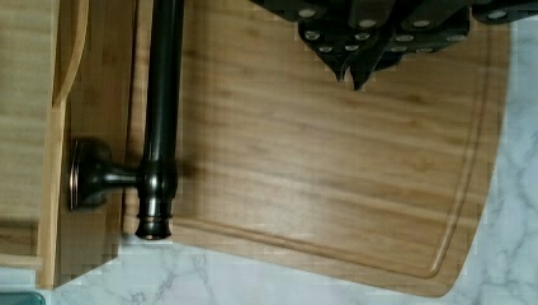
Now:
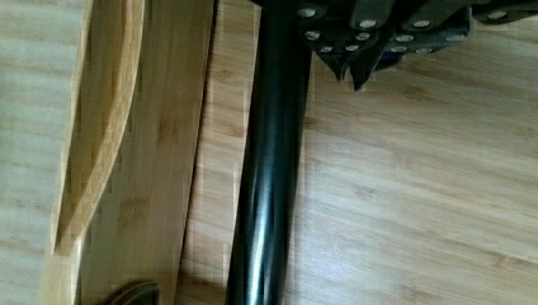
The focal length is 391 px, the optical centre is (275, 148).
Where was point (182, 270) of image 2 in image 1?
[127, 149]
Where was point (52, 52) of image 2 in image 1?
[33, 16]
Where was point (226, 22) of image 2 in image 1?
out of view
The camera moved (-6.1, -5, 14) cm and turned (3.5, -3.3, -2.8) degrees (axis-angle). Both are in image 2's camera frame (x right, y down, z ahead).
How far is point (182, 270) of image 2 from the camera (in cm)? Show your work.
In image 1: (127, 149)
Lens distortion: small
With the camera's turn undone = (127, 149) rotated by (-3.5, 3.3, 2.8) degrees = (152, 166)
Disparity in y = 166 - 270 = -104 px
Pixels from centre = 166 - 148 = 18 px
Depth = (focal length · move down - pixels from centre · move ahead) / disparity = (391 · (-5) - 18 · 14) / (-104) = (-1955 - 252) / (-104) = -2207 / (-104) = 21.2 cm
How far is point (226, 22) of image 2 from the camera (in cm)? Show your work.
In image 1: out of view, so can't triangulate
Depth ≈ 22.4 cm
